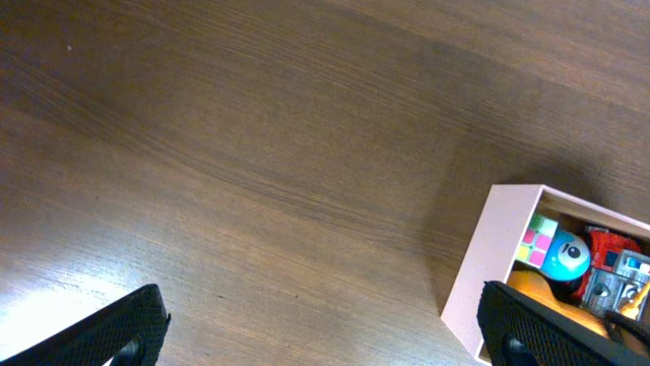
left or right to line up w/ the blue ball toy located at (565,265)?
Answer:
right
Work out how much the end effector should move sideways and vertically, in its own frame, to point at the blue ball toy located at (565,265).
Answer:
right by 0.270 metres, down by 0.173 metres
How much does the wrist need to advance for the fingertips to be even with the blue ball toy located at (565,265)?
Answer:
approx. 0.221 metres
